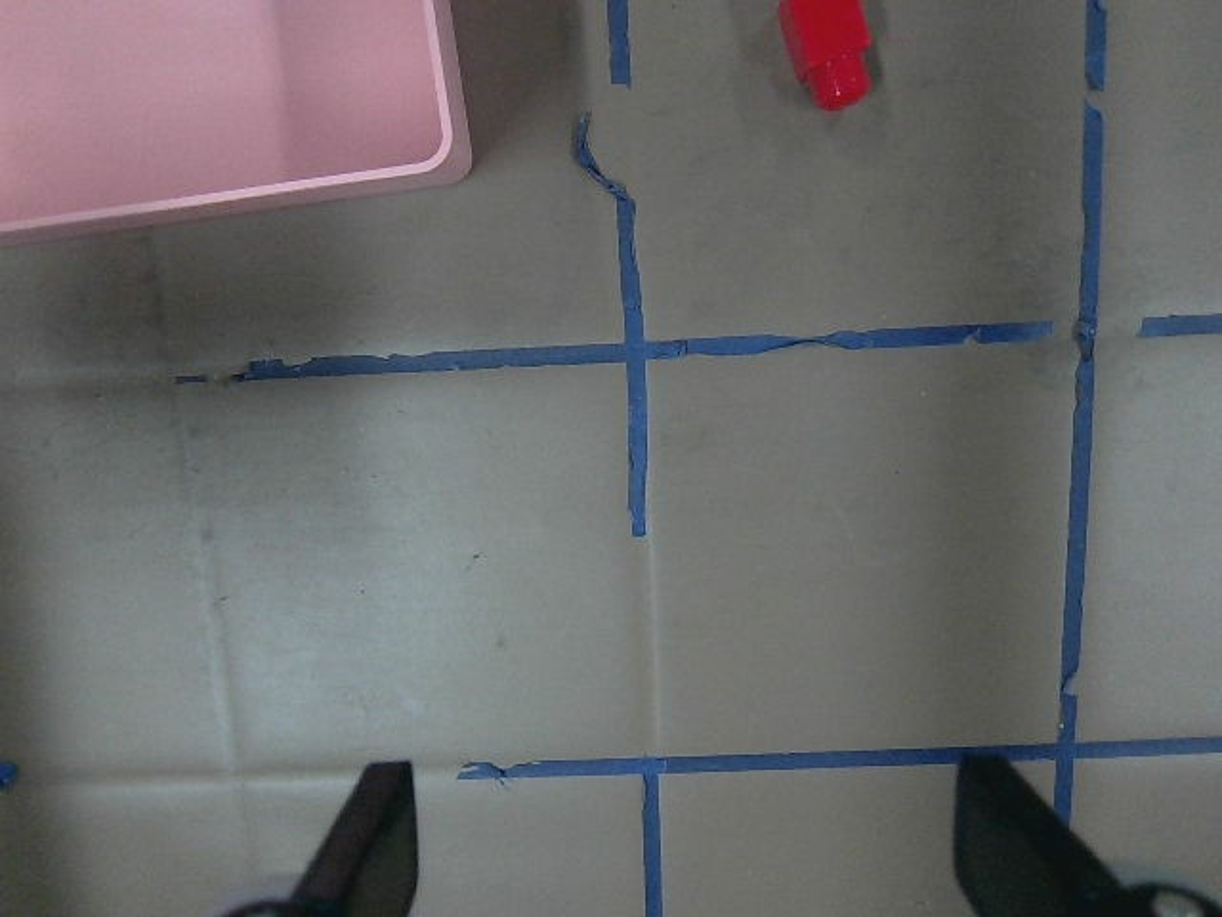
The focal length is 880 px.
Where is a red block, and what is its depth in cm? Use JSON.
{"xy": [825, 46], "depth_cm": 41.3}
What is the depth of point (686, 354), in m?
0.47
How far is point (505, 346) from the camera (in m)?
0.47
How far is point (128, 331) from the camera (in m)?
0.47
